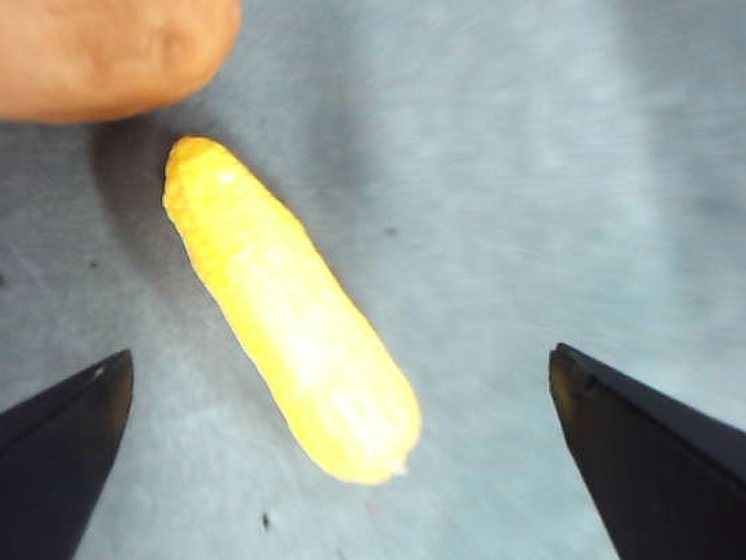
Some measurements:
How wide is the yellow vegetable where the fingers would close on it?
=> 3.9 cm.
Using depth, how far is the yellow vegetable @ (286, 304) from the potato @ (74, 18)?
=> 10.4 cm.
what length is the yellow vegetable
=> 13.8 cm.
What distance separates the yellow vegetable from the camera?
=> 20.2 cm.
